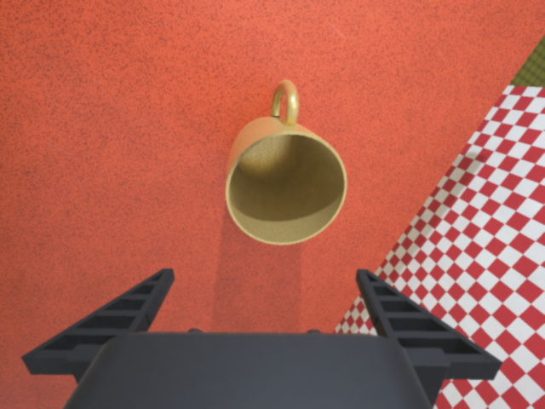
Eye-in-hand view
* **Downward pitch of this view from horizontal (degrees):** 63
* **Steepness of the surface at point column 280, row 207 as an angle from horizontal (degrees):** 86
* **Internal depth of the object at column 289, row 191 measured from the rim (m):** 0.12
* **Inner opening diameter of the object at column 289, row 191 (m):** 0.09
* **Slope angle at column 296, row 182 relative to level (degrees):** 83
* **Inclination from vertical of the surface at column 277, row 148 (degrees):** 90
